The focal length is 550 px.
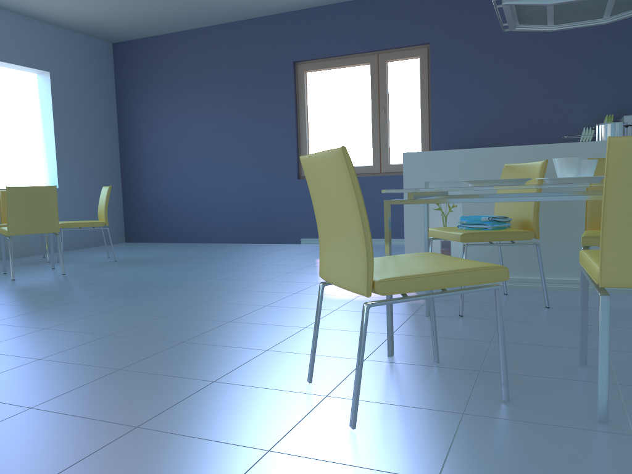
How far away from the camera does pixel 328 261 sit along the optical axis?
155 cm

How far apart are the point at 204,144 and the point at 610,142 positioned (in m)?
5.59

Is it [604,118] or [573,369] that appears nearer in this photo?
[573,369]

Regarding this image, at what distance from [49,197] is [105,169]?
2631 millimetres

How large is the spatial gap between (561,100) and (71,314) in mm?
4341

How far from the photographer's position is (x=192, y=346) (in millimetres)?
2154

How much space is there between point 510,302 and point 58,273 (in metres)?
3.47

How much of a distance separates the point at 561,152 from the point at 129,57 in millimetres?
5530

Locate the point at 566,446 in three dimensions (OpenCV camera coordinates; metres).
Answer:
(0.57, 0.47, 1.24)

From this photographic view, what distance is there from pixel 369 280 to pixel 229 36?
5.48 meters

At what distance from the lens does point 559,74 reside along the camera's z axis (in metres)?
4.88

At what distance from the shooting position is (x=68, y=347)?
7.24ft

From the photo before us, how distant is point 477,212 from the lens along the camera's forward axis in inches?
124

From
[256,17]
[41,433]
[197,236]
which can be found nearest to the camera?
[41,433]

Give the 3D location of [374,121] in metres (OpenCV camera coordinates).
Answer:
(0.60, -1.19, 5.64)

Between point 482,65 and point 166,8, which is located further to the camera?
point 166,8

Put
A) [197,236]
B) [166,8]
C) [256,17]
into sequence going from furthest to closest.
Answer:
[197,236], [256,17], [166,8]

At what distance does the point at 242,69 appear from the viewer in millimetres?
6142

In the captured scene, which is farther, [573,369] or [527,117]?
[527,117]

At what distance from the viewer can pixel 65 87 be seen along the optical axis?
618 cm

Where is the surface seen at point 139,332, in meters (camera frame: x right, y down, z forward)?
(-0.77, 0.42, 2.40)

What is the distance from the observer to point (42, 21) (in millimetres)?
5888

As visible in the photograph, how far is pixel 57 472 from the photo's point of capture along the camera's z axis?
120cm
